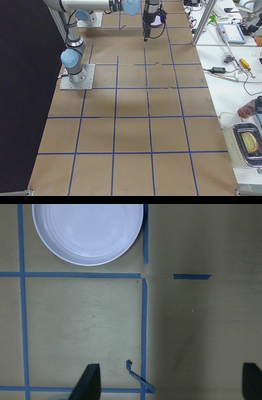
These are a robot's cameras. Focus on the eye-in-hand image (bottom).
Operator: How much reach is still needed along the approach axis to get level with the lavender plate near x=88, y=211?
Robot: about 29.8 cm
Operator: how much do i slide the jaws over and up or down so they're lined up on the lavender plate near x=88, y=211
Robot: left by 13.7 cm, up by 16.1 cm
